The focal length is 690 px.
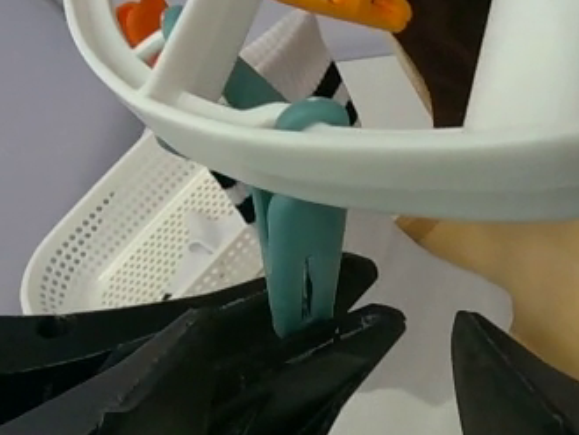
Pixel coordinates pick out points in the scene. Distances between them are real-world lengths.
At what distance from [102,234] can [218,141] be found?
2.506 feet

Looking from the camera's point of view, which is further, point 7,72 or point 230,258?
point 7,72

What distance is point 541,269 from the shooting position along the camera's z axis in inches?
22.53

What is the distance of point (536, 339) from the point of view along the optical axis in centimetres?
54.2

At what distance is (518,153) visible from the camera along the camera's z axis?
10.4cm

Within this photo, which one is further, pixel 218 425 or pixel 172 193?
pixel 172 193

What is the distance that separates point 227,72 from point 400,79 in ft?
2.174

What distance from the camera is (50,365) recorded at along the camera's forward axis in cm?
16.6

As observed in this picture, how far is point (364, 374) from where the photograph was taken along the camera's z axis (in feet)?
0.573

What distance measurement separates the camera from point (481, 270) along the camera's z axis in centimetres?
60.1

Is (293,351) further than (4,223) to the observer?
No

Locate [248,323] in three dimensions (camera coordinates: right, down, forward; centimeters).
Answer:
(-1.0, 2.7, 17.3)

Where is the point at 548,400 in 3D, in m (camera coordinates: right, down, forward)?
(0.035, 0.025, 0.090)

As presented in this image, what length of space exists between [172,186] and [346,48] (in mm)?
277

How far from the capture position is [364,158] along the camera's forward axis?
11.7cm

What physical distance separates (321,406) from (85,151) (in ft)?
2.858

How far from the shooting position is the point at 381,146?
115mm
